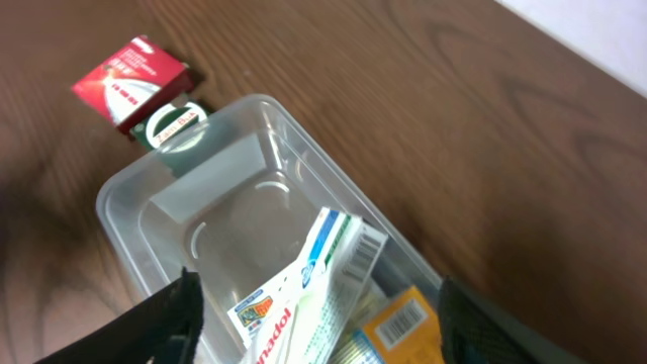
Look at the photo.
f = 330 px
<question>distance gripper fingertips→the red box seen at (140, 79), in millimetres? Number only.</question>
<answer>309</answer>
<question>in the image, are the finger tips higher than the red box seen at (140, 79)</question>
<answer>no</answer>
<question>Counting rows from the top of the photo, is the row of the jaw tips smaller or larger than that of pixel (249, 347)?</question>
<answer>smaller</answer>
